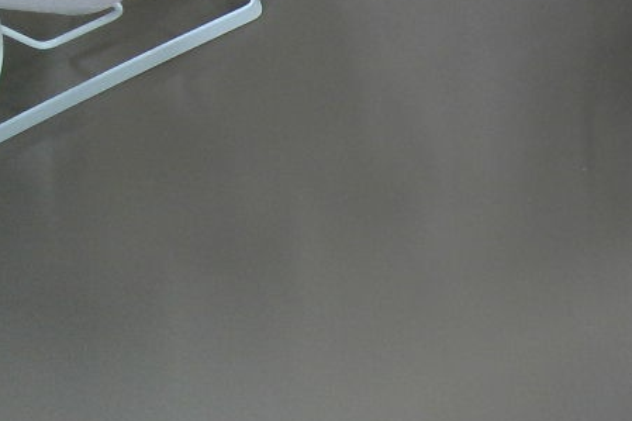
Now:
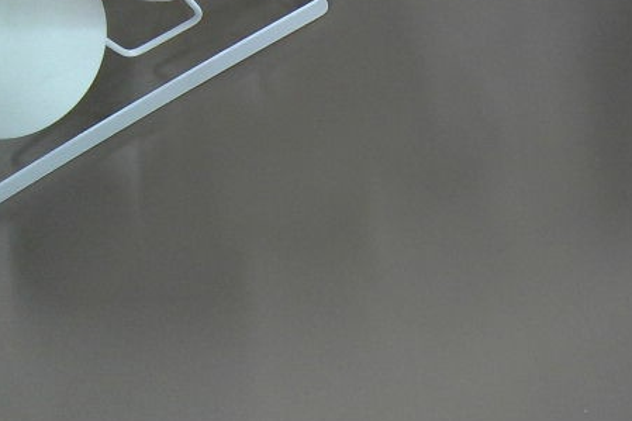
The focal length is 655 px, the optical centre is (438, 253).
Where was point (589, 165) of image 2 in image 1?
[520, 204]
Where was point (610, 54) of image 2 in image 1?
[552, 90]
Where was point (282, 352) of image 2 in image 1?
[194, 373]
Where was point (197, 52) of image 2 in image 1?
[118, 48]
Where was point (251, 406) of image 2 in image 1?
out of view
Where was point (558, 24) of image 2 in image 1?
[502, 53]
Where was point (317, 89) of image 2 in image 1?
[245, 100]
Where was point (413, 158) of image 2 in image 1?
[342, 182]
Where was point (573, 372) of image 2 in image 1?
[486, 411]
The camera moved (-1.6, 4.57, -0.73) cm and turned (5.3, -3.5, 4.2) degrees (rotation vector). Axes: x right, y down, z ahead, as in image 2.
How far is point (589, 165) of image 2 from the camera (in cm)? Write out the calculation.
Match in image 1: (520, 204)
Lens distortion: small
Without the rotation = (520, 204) rotated by (-5.3, 3.5, -4.2) degrees = (559, 257)
Parallax in y = 257 - 165 = 92 px
Pixels from centre = 257 - 253 = 4 px
Depth = (focal length * move down - pixels from centre * move ahead) / parallax = (655 * 4.57 - 4 * (-0.73)) / 92 = (2993.35 - (-2.92)) / 92 = 2996.27 / 92 = 32.6 cm
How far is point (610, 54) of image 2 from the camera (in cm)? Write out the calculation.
Match in image 1: (552, 90)
Lens distortion: small
Without the rotation = (552, 90) rotated by (-5.3, 3.5, -4.2) degrees = (581, 142)
Parallax in y = 142 - 54 = 88 px
Pixels from centre = 142 - 253 = -111 px
Depth = (focal length * move down - pixels from centre * move ahead) / parallax = (655 * 4.57 - (-111) * (-0.73)) / 88 = (2993.35 - 81.03) / 88 = 2912.32 / 88 = 33.1 cm
